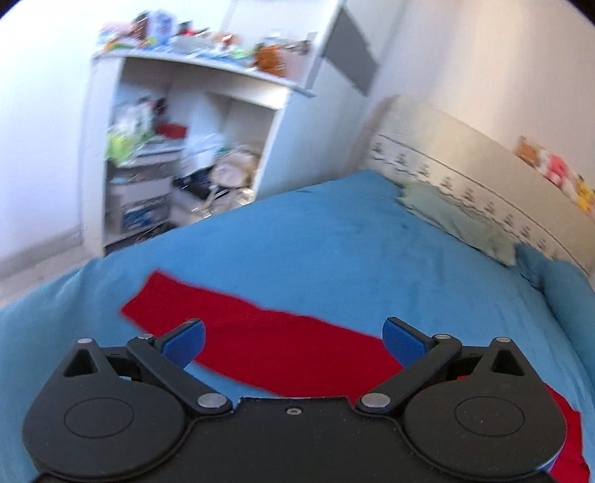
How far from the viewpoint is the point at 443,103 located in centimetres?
133.5

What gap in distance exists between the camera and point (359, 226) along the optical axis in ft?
2.283

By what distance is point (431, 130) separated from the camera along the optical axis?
133.5 centimetres

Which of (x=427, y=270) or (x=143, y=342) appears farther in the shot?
(x=427, y=270)

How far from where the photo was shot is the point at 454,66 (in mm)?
1227

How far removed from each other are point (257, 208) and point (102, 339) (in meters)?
0.408

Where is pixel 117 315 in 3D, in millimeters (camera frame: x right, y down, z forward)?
(-182, 60, 234)

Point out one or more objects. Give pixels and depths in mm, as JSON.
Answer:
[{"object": "red garment", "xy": [268, 342], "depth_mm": 288}, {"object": "blue bed sheet", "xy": [335, 242], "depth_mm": 570}]

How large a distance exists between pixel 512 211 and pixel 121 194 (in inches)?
74.01

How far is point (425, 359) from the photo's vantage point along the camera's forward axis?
0.078 m

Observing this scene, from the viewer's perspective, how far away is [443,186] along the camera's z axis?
1.381m

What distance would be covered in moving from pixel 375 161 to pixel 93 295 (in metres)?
1.558

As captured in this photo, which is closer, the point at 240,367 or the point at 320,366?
the point at 240,367

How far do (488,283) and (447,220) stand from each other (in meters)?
0.426

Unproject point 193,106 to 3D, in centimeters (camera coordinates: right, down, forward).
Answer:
(-36.3, -52.6, 81.6)

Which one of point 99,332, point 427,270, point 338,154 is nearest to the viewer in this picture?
point 99,332

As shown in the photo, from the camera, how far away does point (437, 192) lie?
1244 millimetres

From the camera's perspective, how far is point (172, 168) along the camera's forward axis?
2.887ft
